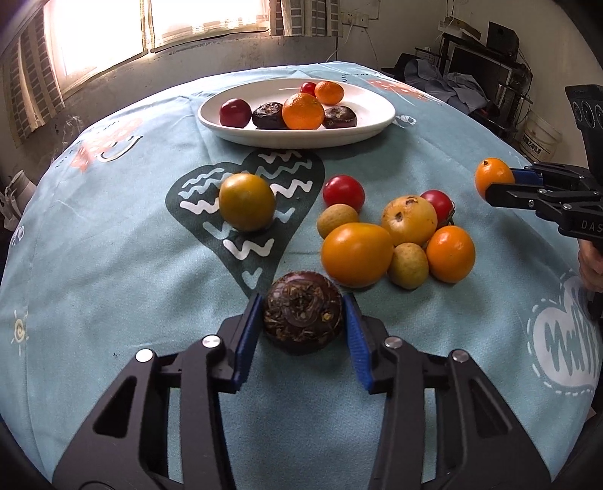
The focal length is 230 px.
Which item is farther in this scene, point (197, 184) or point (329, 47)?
point (329, 47)

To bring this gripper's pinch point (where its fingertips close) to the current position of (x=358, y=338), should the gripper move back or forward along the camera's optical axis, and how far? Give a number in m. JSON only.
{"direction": "back", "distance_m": 0.044}

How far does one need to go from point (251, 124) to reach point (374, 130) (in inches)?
5.65

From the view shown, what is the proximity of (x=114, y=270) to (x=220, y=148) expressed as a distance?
0.17 m

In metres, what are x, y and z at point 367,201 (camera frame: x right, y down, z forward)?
(0.053, -0.030, 0.180)

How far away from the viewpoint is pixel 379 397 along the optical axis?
0.09 metres

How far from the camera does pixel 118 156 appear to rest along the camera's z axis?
0.725ft

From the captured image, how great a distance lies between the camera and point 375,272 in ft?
0.39

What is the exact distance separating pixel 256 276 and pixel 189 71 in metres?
1.08

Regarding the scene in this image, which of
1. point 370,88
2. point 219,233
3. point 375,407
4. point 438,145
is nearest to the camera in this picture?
point 375,407

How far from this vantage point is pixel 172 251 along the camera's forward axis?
142 millimetres

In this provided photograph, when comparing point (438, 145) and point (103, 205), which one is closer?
point (103, 205)

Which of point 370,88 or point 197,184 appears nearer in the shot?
point 197,184

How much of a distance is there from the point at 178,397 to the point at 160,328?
0.135ft

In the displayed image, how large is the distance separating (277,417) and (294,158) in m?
0.21

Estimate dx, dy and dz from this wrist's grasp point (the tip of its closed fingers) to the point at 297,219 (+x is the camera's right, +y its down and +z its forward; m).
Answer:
(-0.003, -0.049, 0.037)

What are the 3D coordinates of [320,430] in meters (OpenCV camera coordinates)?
(0.009, 0.090, 0.081)

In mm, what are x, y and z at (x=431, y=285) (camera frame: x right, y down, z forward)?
(83, 30, 129)

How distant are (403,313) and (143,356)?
130 mm

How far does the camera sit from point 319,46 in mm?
869

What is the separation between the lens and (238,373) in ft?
0.21

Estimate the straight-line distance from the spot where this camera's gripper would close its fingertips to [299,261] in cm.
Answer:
2.6

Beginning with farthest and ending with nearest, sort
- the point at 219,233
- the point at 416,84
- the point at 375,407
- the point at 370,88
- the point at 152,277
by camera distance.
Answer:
the point at 416,84 > the point at 370,88 > the point at 219,233 > the point at 152,277 > the point at 375,407

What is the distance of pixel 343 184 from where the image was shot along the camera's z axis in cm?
15.8

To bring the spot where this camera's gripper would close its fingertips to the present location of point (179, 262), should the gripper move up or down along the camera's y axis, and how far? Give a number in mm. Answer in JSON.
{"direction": "up", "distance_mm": 19}

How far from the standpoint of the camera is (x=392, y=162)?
0.21 meters

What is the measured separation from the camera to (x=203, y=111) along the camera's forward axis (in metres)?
0.24
